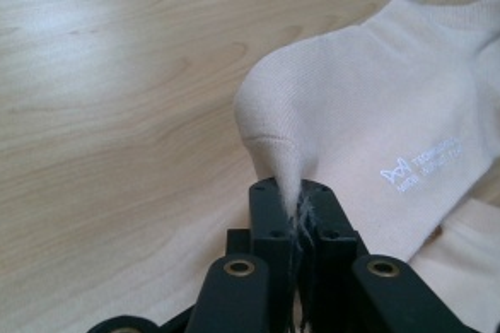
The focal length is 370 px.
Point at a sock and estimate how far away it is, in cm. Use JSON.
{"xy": [383, 108], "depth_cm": 13.9}
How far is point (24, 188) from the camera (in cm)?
15.9
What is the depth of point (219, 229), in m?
0.169
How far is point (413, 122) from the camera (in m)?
0.143
